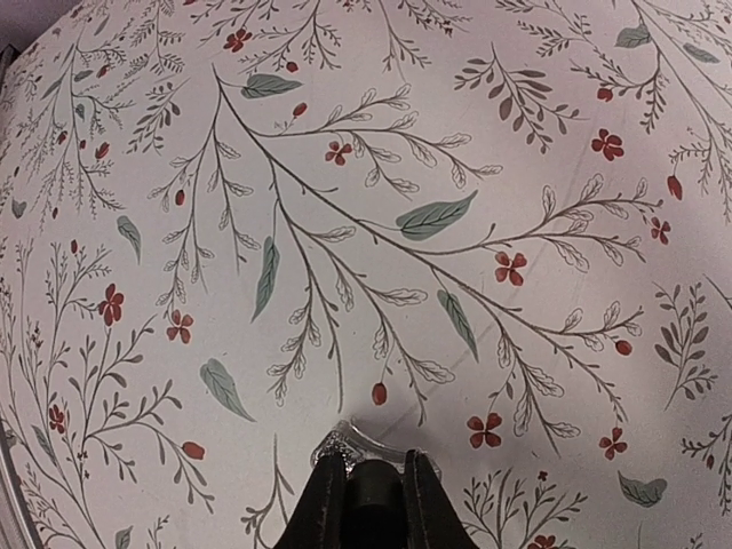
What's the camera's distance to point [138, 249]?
Roughly 168 millimetres
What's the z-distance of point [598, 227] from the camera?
Roughly 142 millimetres
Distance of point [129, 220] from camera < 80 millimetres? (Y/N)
N
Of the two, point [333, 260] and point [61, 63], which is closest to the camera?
Point [333, 260]
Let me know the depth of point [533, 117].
Roughly 156 millimetres
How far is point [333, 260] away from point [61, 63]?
Roughly 313 millimetres
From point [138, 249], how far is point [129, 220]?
Roughly 19 millimetres
